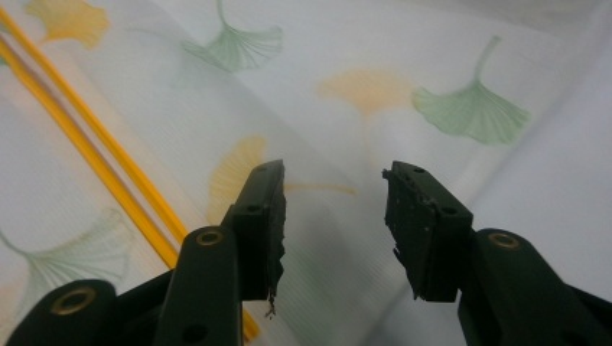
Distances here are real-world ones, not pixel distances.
(1) Please determine how far apart point 500,25 and point 241,206 are. A rough figure will do. Reply in plain English.
Solution: Approximately 21 cm.
(2) Depth to point 143,235, please. A rough figure will do. Reply in plain English.
Solution: 13 cm or so.
(3) What's the camera depth reading for point 263,310? A rough figure will do. Reply in plain English.
Solution: It's roughly 12 cm from the lens.
(4) Nearer to camera: point 599,219, or point 241,206? Reply in plain English.
Solution: The closer one is point 241,206.
(5) Checking: how far is point 559,127 from point 599,219? A rough figure will do. Reply in plain English.
Solution: About 5 cm apart.
